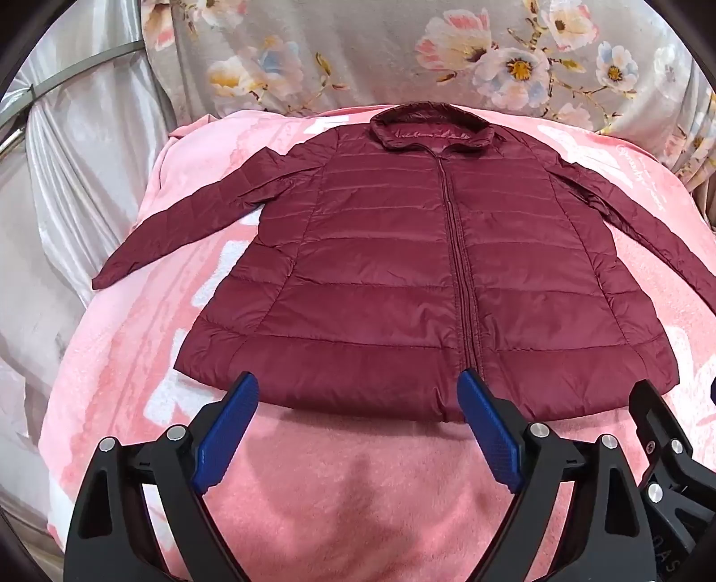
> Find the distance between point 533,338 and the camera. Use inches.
7.7 in
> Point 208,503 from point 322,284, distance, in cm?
23.6 cm
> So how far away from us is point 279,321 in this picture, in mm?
243 mm
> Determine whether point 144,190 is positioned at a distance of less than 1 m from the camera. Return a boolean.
true
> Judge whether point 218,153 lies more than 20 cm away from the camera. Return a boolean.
true
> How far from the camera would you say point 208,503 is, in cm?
16.2 cm
